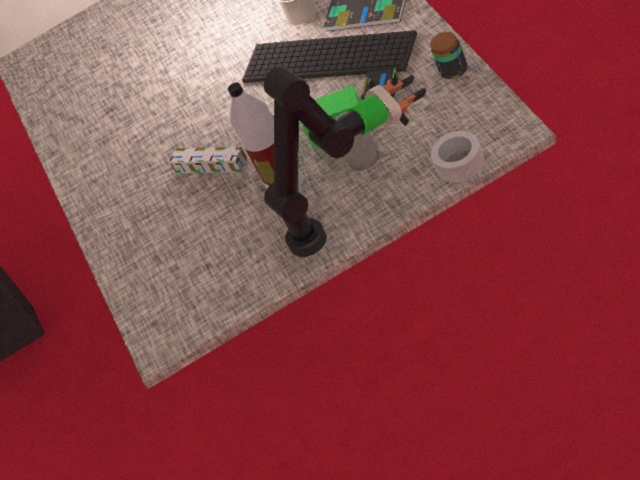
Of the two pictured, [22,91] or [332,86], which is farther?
[22,91]

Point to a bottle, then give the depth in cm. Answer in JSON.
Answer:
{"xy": [255, 131], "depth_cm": 310.3}

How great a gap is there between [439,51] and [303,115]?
0.50m

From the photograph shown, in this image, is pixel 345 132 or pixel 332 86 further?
pixel 332 86

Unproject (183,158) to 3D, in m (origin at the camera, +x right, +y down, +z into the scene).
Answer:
(-0.324, -0.193, 3.397)

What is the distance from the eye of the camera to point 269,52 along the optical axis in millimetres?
3585

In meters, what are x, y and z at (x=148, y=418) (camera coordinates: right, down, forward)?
(-0.457, 0.476, 3.820)

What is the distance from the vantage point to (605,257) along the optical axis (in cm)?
364.0

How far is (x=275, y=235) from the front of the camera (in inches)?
125.29

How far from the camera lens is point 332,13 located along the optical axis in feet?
11.82

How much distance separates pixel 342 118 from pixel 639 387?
39.38 inches

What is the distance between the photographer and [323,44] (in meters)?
3.54

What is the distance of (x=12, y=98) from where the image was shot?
386.9cm

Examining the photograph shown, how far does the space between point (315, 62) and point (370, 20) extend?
0.18 m

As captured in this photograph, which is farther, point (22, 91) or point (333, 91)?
point (22, 91)

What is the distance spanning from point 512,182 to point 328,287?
0.58 m

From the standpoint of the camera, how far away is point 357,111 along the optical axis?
2978 mm

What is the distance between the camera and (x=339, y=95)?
329.4cm
